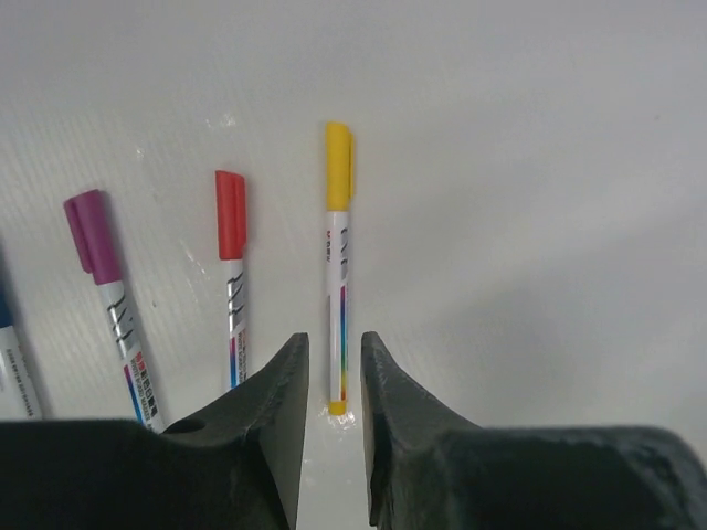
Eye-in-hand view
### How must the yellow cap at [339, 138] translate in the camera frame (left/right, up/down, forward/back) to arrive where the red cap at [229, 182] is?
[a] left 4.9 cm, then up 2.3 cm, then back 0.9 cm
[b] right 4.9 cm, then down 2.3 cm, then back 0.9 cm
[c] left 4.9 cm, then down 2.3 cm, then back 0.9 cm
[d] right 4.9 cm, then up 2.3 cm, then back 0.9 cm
c

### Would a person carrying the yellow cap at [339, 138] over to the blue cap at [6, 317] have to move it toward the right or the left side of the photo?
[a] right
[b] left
b

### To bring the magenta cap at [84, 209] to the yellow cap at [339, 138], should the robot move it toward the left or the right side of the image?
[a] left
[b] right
b

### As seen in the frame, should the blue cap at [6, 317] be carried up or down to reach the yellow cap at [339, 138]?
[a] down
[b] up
b

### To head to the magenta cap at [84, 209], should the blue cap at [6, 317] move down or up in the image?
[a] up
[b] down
a

